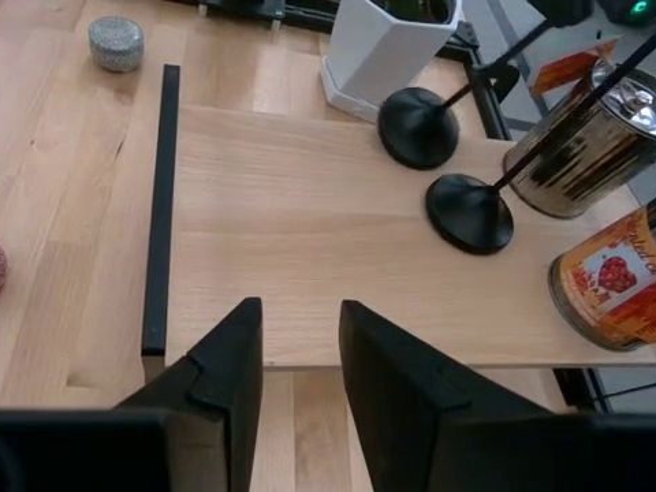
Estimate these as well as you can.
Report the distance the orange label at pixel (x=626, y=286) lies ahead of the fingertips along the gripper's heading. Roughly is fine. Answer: 5 inches.
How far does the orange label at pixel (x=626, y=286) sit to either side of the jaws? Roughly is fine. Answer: 8 inches to the right.
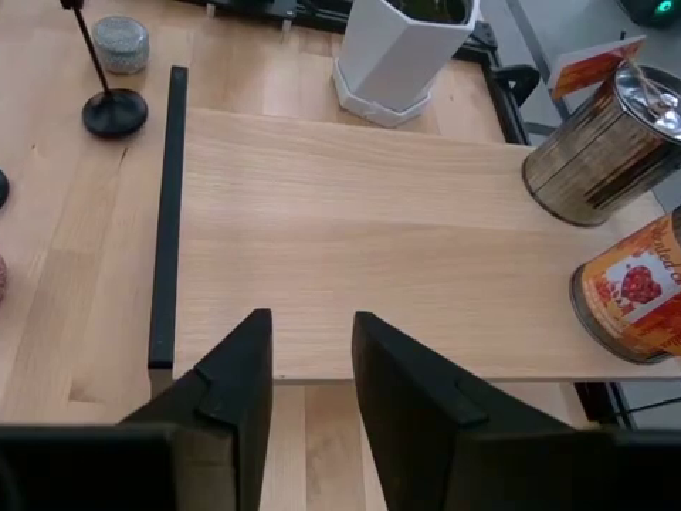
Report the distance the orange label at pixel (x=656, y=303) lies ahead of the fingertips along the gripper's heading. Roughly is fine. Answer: 5 inches.
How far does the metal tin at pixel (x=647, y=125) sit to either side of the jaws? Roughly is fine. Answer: 9 inches to the right.
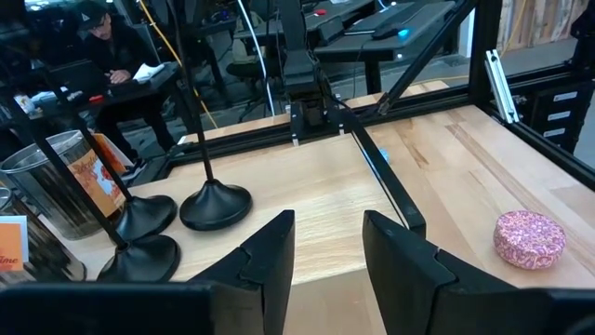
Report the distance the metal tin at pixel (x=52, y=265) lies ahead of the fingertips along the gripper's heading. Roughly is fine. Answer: 4 inches.
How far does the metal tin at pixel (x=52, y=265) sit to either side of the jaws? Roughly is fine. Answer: 8 inches to the left.
